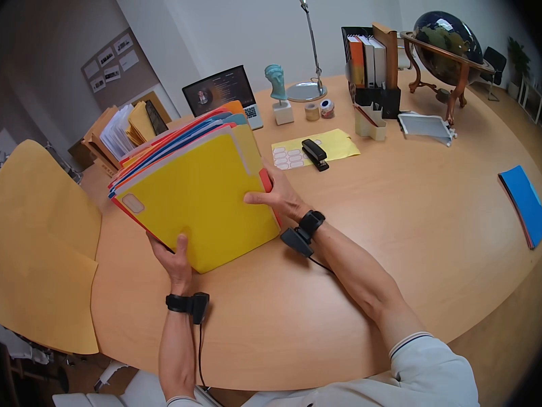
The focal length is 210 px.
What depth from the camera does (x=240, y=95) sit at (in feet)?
2.79

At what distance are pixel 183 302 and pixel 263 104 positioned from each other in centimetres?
84.5

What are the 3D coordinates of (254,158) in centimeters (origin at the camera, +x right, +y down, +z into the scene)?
(-2.7, -7.5, 34.4)

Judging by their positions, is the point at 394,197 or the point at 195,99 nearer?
the point at 394,197

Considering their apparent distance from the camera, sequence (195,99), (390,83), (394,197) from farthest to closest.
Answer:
1. (195,99)
2. (390,83)
3. (394,197)

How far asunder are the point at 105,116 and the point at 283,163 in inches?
27.22

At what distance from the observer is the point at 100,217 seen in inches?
27.42

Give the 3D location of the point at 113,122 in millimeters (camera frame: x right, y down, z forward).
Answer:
(-558, -294, 548)

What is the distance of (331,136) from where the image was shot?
2.168ft

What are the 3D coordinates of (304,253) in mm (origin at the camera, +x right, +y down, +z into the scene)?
(68, 100, 407)

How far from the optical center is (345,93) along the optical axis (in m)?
0.81

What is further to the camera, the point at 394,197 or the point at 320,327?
the point at 394,197

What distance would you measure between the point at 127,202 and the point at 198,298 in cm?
23.8

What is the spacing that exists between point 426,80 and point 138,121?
123.1cm

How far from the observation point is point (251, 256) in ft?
1.58

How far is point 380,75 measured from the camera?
57.5 centimetres

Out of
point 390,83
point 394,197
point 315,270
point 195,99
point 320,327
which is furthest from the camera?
point 195,99

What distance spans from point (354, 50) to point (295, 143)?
0.43m

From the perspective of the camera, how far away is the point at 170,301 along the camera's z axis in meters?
0.36

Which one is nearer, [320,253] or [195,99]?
[320,253]

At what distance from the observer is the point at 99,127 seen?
51.5 cm

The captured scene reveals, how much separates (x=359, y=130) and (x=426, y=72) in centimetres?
55.5

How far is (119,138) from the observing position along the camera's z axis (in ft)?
1.85
